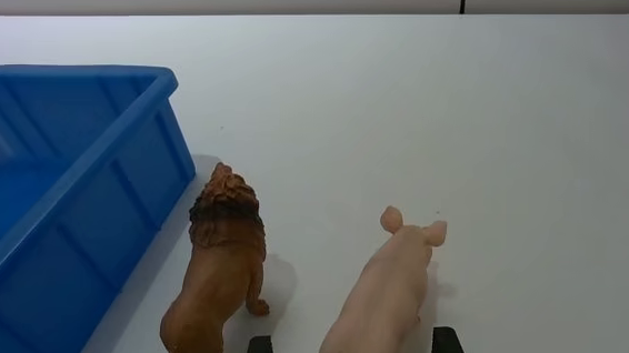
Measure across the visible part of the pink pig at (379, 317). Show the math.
True size ≈ 3.0 cm
Opposite edges: (343, 306), (414, 329)
Size in pixels = √((414 - 343)² + (329 - 306)²) = 75 px
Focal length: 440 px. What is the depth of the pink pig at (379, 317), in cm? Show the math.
Depth = focal length × true size / size in pixels = 440 × 3.0 / 75 = 17.6 cm
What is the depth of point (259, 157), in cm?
31.6
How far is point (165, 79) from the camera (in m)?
0.258
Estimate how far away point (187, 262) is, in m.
0.255
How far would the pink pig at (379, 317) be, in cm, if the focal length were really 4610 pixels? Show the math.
Depth = focal length × true size / size in pixels = 4610 × 3.0 / 75 = 184.4 cm
